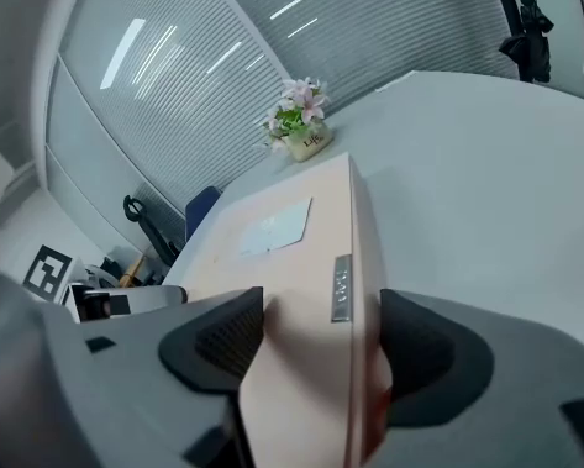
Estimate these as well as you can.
**What depth would a depth sensor at the camera report for pixel (283, 108)?**
About 361 millimeters

**How long would a straight line from the small metal strip at pixel (342, 288) to pixel (226, 201) be?**
About 678 millimeters

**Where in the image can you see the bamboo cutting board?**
No bamboo cutting board in view

**Based on this photo, what's the distance between pixel (188, 132) and pixel (385, 261)?**
About 1021 millimeters

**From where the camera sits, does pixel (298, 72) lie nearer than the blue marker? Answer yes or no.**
Not visible

